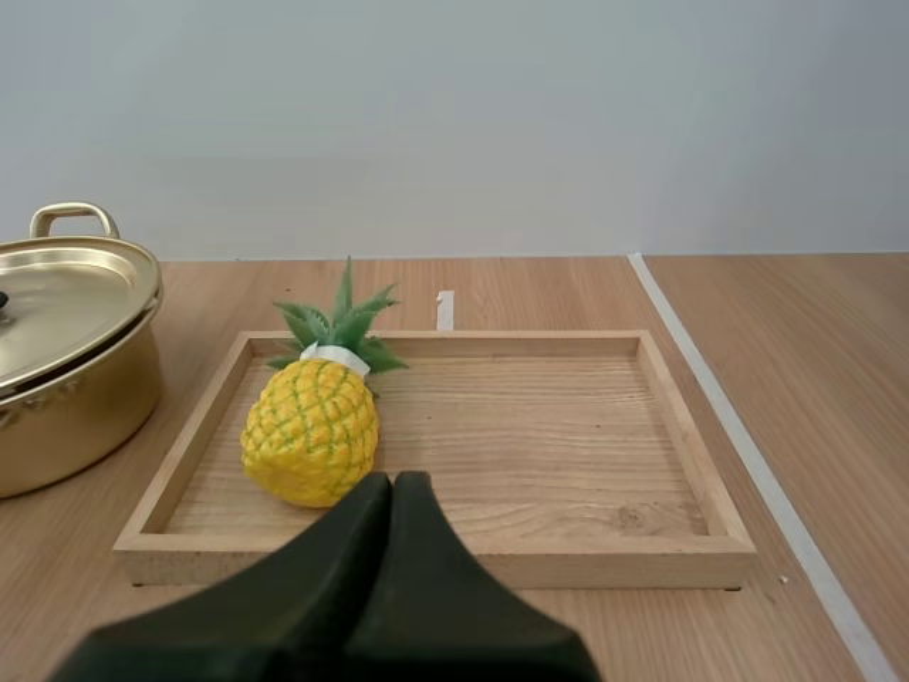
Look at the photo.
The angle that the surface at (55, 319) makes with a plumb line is 81°.
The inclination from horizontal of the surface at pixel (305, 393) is 4°.
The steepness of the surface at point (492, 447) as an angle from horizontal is 1°.
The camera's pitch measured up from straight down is 55°.
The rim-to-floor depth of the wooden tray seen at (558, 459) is 1.6cm.
